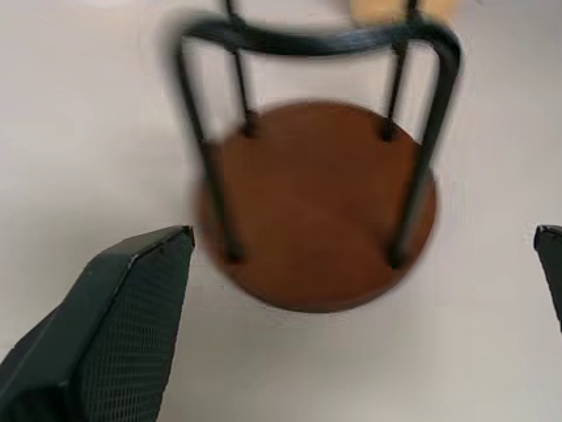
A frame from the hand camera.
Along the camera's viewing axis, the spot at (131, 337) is 74 mm out.
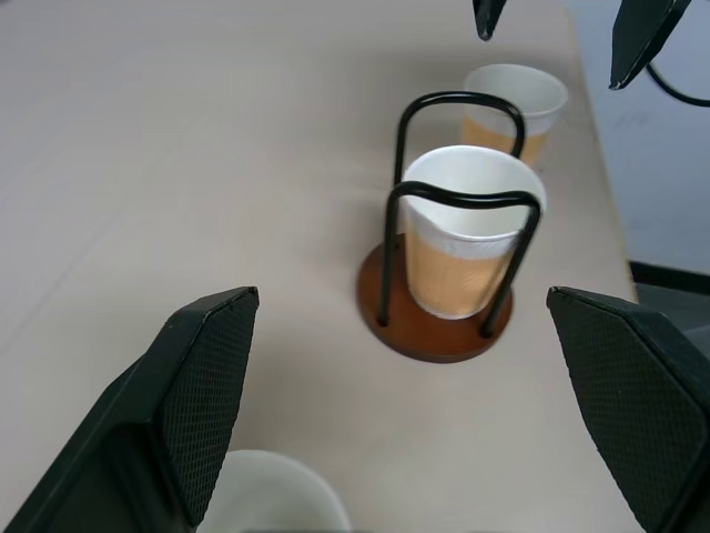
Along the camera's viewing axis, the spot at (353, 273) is 303 mm out.
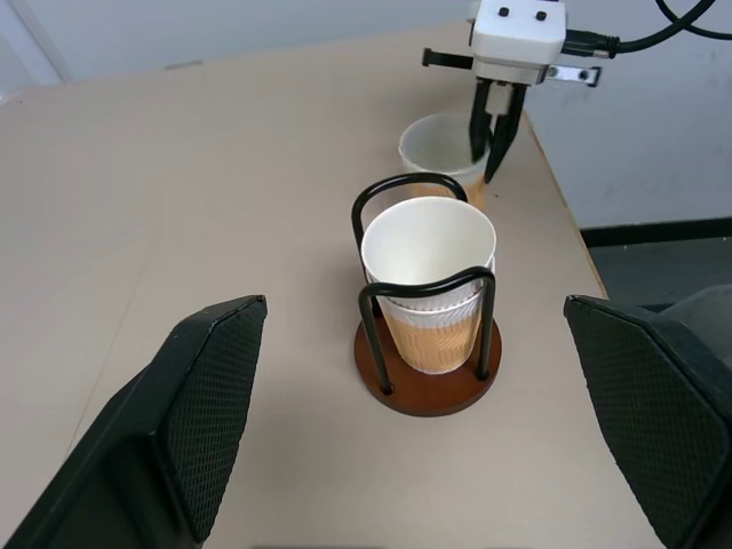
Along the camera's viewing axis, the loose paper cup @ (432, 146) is 361 mm out.
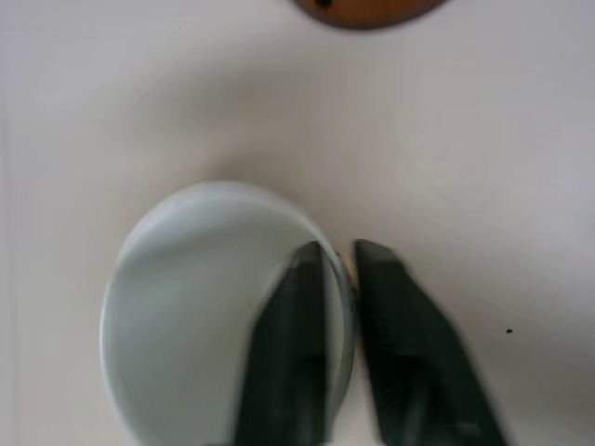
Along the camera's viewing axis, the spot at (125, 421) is 94 mm out.
